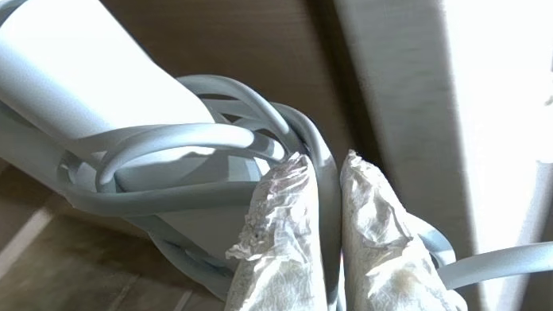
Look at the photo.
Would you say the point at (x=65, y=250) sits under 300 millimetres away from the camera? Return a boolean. false
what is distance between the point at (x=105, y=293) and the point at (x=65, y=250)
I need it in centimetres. 10.0 centimetres
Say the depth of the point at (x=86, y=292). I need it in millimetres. 597 millimetres
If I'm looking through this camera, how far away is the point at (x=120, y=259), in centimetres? 62.1 centimetres
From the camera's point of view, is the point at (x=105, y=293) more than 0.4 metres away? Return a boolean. true
